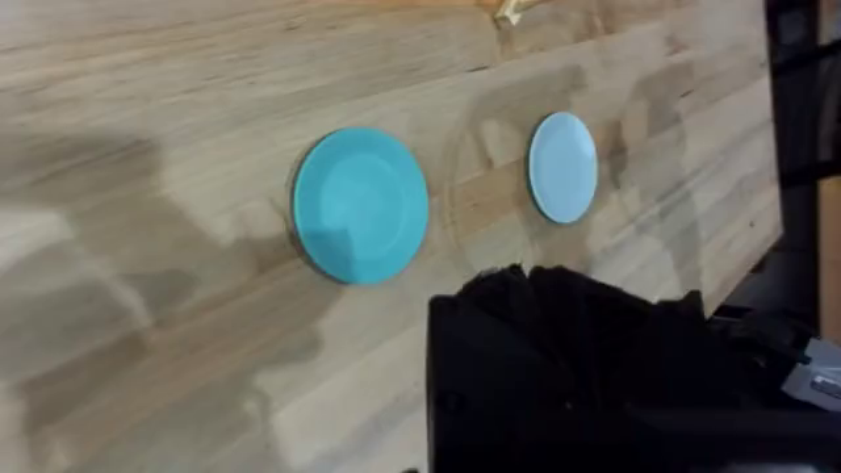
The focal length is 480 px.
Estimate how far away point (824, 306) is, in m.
1.77
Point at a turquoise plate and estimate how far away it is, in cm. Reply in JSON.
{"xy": [360, 204], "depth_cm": 35.6}
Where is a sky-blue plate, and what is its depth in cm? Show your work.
Position in the image: (563, 167)
Endpoints: (563, 112), (563, 222)
Apparent size = 222 − 112 = 110 px
Physical size ≈ 11.4 cm
Distance from the camera = focal length × physical size / apparent size = 480 × 11.4 / 110 = 49.7 cm
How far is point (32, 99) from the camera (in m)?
0.24
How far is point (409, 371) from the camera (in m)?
0.39
